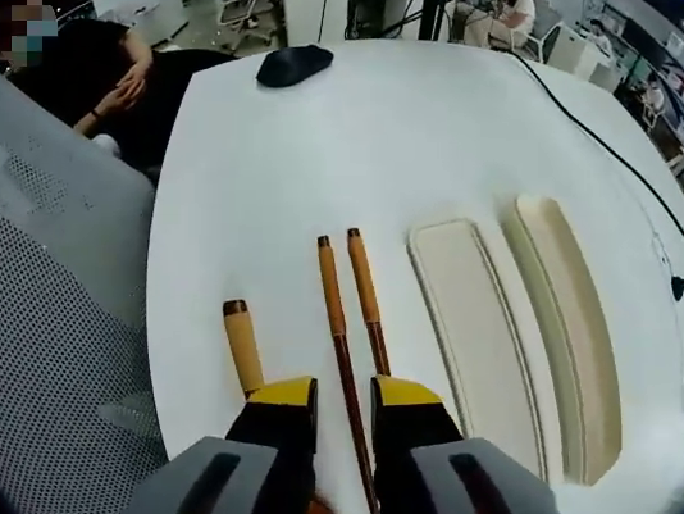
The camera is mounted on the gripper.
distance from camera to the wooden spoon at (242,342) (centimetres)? approx. 14.1 centimetres
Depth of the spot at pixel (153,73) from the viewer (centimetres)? approx. 46.7 centimetres
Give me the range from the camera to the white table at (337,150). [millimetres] approx. 211 millimetres
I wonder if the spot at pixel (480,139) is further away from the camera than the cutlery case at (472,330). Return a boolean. true
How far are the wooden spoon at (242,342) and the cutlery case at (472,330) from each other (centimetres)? approx. 13.6 centimetres
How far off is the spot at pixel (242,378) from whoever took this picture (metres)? approx. 0.132 metres
